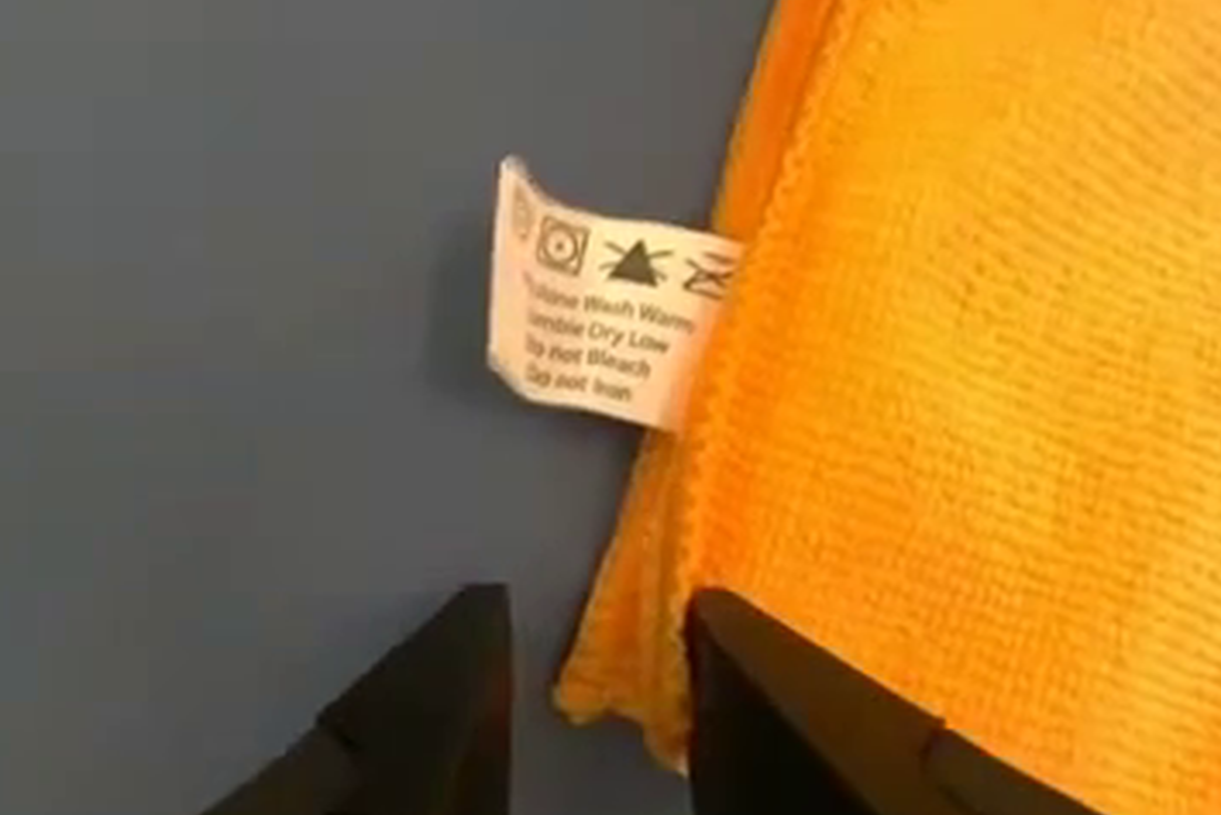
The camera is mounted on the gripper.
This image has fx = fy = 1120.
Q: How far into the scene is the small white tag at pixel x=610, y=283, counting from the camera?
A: That's 11.8 cm.
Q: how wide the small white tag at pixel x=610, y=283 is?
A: roughly 2.4 cm
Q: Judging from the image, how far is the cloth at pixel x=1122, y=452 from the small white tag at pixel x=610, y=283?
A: That's roughly 6.0 cm.
